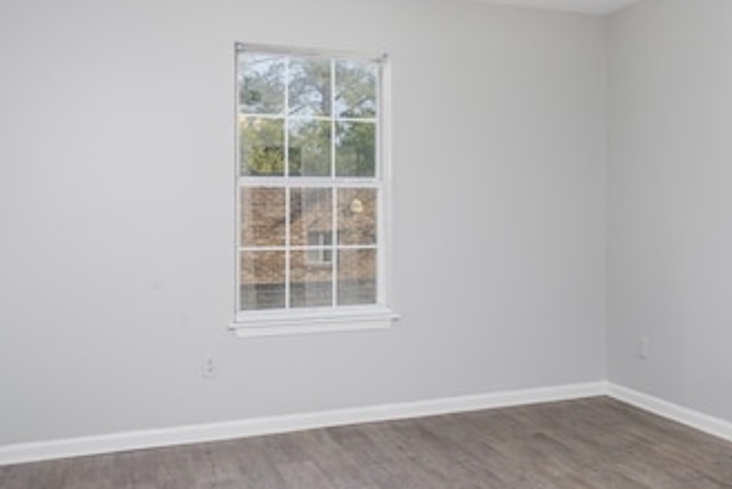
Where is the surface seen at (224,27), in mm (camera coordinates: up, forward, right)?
(1211, 3801, -786)

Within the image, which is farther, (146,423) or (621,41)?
(621,41)

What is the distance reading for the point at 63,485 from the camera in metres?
3.22

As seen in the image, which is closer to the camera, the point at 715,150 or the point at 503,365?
the point at 715,150

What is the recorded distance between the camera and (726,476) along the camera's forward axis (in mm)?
3186

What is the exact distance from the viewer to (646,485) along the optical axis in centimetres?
310

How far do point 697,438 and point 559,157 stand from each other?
1928 millimetres

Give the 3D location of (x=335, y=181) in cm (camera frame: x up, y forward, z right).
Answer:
(38, 415, -18)

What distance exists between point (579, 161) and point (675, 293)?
1.09 m

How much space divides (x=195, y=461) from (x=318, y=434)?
712 millimetres

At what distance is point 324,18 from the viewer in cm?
400

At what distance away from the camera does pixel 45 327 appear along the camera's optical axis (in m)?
3.55

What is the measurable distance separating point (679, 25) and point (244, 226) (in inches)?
112

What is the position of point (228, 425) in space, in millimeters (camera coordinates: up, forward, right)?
(-1006, 3851, -761)

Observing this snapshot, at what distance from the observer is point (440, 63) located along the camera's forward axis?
13.9 ft

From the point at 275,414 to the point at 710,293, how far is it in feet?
8.50

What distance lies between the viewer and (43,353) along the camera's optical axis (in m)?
3.55

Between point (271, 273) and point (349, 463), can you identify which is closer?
point (349, 463)

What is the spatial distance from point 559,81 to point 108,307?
3140 millimetres

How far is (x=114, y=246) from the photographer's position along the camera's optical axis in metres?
3.64

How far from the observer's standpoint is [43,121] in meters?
3.52
